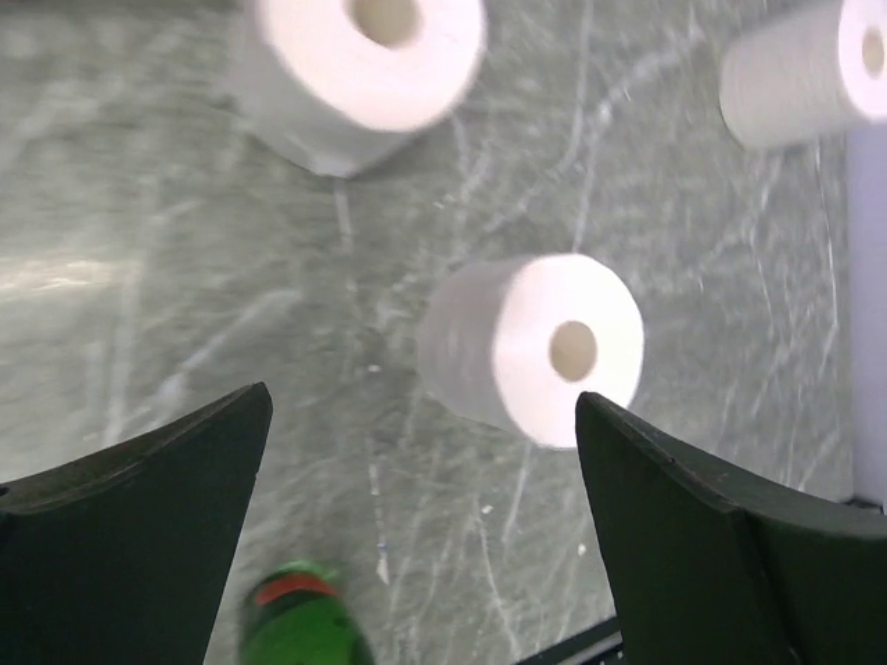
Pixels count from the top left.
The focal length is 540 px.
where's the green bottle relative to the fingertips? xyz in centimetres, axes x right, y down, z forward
(-6.9, 13.2, 13.2)

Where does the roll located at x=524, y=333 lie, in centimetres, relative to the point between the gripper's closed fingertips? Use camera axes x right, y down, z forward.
(5.1, -1.9, 14.4)

